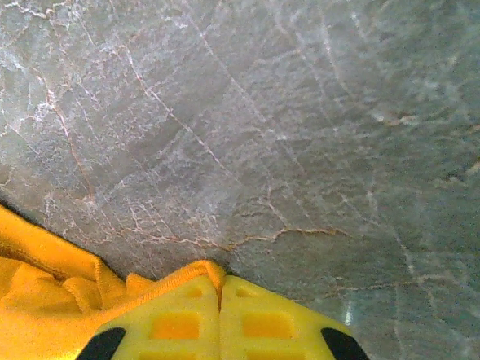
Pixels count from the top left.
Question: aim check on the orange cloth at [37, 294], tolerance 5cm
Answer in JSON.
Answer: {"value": false}

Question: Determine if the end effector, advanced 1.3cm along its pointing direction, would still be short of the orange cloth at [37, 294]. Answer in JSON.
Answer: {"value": true}

